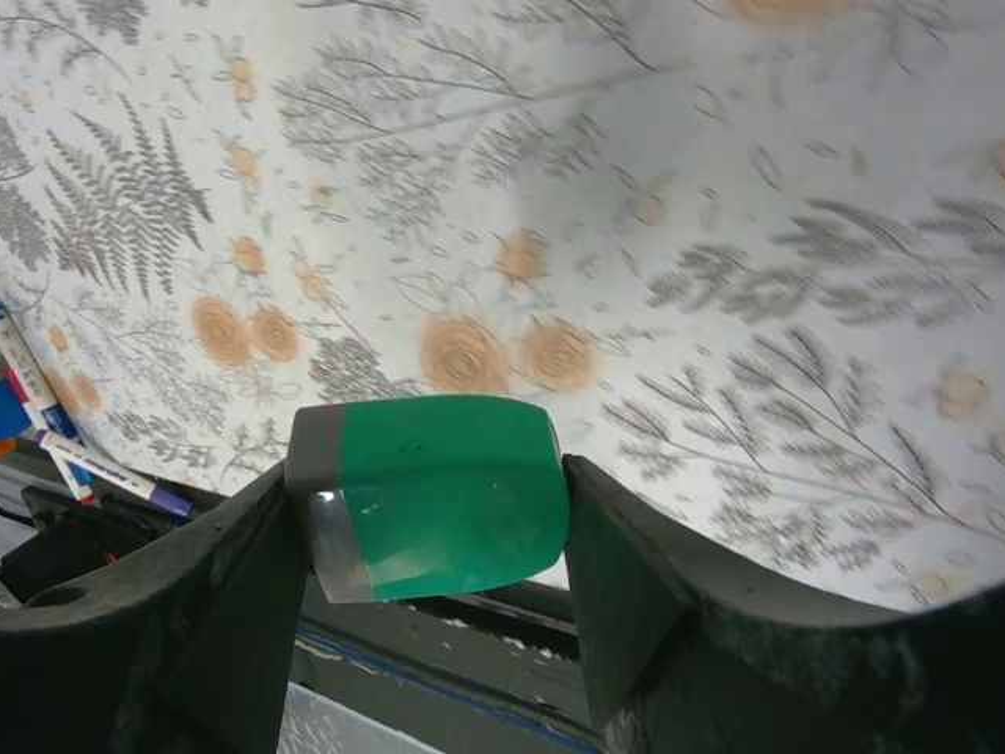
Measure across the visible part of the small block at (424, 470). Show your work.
True size: about 4.2 cm
Edges: (418, 396), (436, 596)
Size in pixels = sqrt((436 - 418)^2 + (596 - 396)^2) = 201 px
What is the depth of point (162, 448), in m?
0.44
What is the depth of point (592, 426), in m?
0.25
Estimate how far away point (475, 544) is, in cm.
13.4
